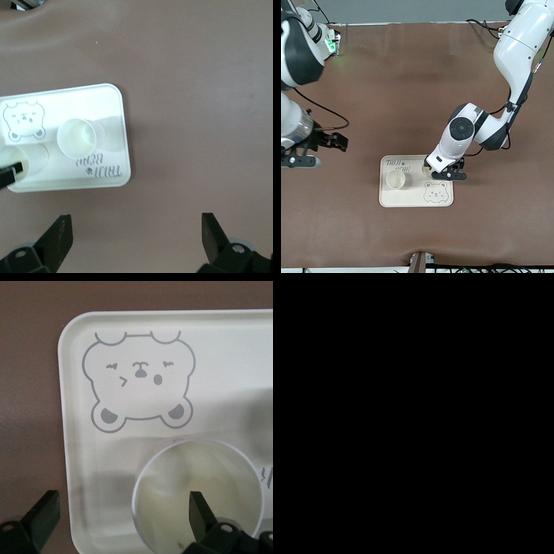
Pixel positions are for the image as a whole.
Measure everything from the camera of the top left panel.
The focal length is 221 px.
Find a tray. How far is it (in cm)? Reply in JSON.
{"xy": [113, 114], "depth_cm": 47.1}
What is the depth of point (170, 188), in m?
0.477
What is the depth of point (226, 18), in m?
0.421
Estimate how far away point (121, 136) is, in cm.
47.5
